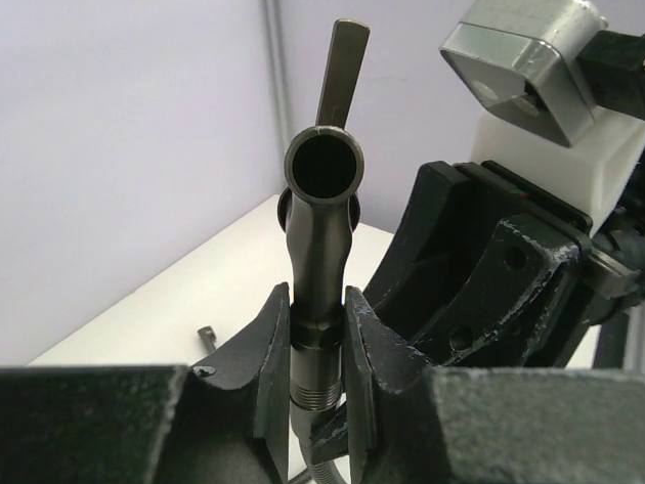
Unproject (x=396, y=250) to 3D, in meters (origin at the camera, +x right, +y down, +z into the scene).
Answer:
(0.032, 0.004, 0.172)

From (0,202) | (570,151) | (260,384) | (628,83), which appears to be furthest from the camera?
(0,202)

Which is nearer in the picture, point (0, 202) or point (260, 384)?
point (260, 384)

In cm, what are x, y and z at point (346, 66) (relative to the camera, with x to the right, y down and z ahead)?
(0.6, -4.7, 10.8)

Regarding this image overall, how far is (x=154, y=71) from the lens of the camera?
0.630 meters

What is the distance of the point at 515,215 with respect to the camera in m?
0.139

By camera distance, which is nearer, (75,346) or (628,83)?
(628,83)

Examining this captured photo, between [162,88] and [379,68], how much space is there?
0.371 meters

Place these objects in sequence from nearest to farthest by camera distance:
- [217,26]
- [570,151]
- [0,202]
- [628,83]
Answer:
[628,83] < [570,151] < [0,202] < [217,26]

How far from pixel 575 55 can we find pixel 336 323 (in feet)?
0.310

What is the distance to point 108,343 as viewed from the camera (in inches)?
24.85

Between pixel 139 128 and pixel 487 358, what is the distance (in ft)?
2.132

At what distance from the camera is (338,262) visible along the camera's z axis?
120mm

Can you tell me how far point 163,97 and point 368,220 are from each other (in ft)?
1.590

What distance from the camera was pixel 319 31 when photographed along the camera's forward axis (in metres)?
0.745

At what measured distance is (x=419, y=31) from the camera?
644 millimetres

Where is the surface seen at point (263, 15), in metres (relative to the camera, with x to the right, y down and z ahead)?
(-0.112, -0.432, 0.771)

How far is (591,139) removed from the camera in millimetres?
123

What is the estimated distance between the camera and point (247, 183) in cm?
88.5

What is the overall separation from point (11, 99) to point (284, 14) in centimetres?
48.7

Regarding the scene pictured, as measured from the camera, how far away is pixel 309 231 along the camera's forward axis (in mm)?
112

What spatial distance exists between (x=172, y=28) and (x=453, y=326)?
0.672 m

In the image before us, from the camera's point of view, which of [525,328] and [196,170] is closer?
[525,328]
